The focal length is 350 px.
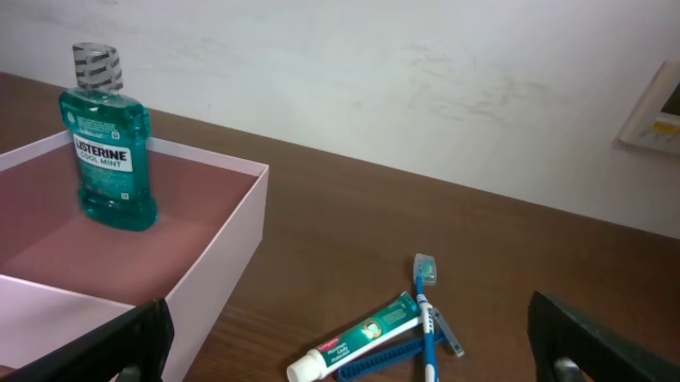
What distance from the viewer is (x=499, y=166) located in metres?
0.60

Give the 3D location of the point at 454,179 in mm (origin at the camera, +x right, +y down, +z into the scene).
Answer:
(214, -19, 629)

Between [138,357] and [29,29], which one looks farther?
[29,29]

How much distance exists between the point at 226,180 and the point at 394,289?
207mm

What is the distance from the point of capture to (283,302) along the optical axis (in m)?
0.32

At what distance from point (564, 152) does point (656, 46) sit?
180 mm

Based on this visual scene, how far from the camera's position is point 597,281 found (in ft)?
1.45

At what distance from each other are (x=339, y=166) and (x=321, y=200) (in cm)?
12.5

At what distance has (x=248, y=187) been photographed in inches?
13.92

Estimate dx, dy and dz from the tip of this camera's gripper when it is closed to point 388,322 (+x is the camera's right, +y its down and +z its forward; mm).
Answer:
(45, 80, 204)

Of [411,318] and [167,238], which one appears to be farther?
[167,238]

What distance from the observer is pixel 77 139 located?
30.8cm

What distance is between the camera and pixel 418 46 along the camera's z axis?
53.7 cm

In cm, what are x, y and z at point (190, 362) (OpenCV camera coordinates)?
(-10.5, 12.4, 24.6)

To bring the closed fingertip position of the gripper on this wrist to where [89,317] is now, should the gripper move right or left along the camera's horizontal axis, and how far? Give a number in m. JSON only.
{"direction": "left", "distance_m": 0.130}

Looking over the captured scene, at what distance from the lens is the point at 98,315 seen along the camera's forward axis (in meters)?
0.18

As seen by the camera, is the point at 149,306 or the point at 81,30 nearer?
the point at 149,306

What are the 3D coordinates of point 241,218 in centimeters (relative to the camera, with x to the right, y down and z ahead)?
(-7.9, 2.3, 28.5)

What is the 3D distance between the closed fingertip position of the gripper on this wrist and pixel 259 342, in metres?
0.21

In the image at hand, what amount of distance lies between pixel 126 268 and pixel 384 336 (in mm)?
239

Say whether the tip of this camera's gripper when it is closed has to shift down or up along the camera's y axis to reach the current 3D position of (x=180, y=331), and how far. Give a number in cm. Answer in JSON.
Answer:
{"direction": "down", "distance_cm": 5.2}

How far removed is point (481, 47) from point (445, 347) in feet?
1.43

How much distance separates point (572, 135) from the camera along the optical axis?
0.56 m

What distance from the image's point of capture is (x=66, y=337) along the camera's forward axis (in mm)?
192

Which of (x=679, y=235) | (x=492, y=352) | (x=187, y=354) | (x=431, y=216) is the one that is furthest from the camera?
(x=679, y=235)

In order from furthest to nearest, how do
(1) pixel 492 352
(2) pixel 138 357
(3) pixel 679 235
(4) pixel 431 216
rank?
1. (3) pixel 679 235
2. (4) pixel 431 216
3. (1) pixel 492 352
4. (2) pixel 138 357

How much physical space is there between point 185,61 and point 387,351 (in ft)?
1.91
